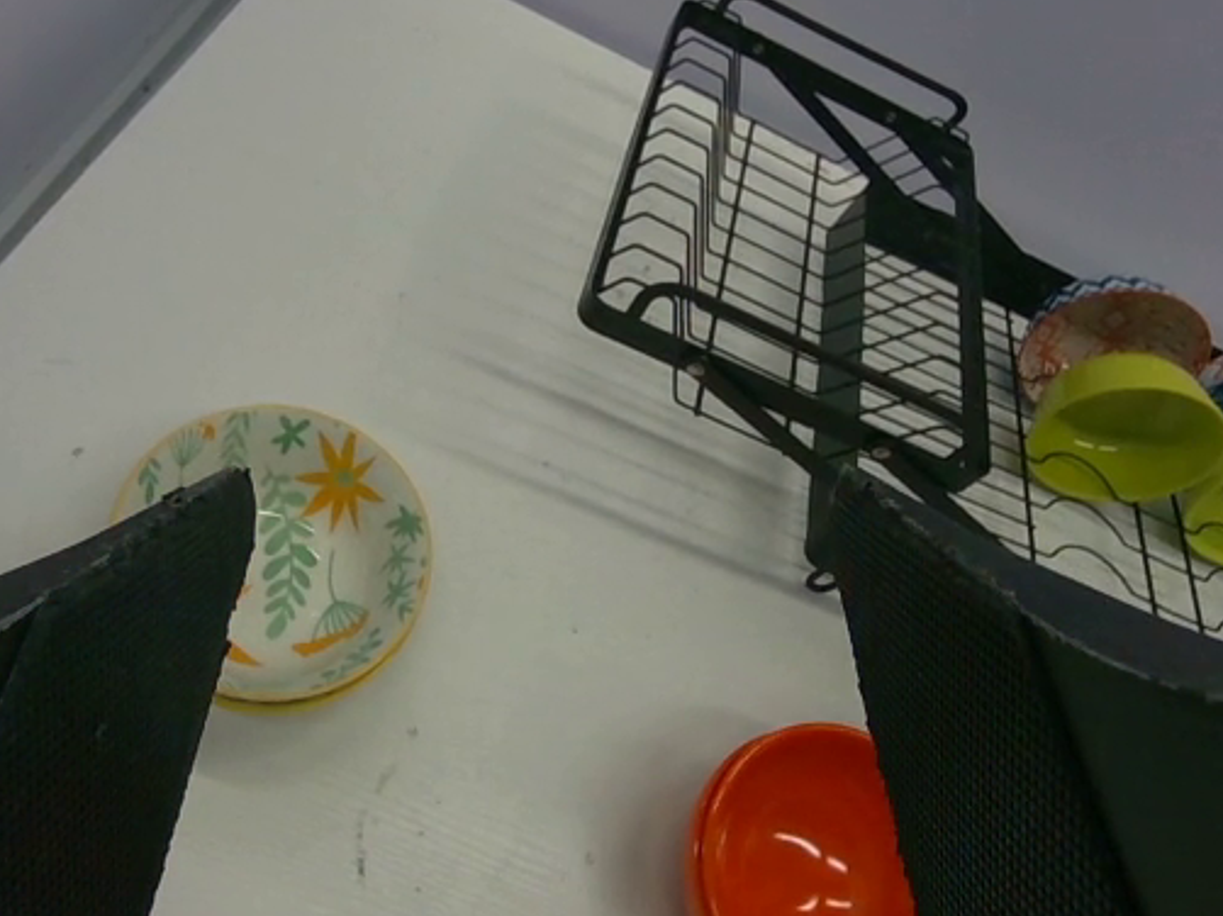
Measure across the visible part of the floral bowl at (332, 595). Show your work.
Real size ≈ 12.0 cm
Edge pixels: (212, 414), (365, 672)
Size in the image = √((365 − 212)² + (672 − 414)²) = 300 px
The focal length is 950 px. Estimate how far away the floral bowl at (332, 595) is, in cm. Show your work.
Distance = focal length × real size ÷ size in the image = 950 × 12.0 ÷ 300 = 38.0 cm
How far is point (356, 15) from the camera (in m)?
0.641
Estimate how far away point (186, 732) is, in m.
0.126
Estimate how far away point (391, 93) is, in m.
0.612
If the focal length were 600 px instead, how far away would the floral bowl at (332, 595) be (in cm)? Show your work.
Distance = focal length × real size ÷ size in the image = 600 × 12.0 ÷ 300 = 24.0 cm
